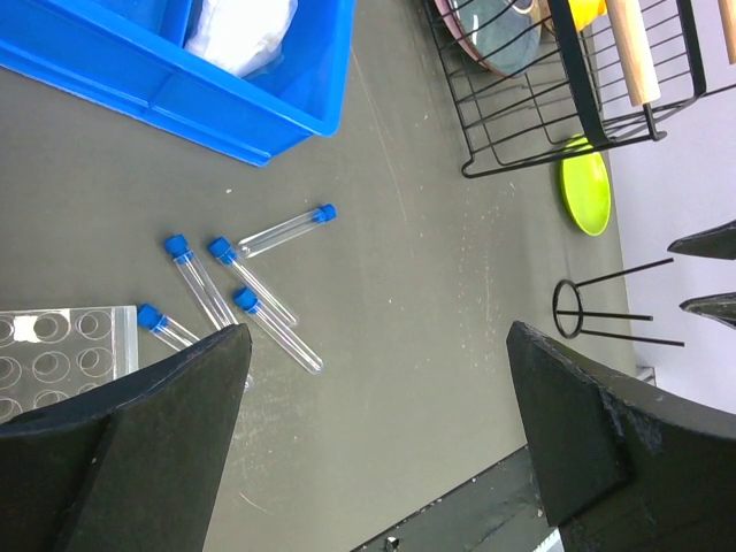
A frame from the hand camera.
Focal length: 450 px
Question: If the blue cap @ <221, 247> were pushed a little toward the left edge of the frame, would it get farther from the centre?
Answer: yes

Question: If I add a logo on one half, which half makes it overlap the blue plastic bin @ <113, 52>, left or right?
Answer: left

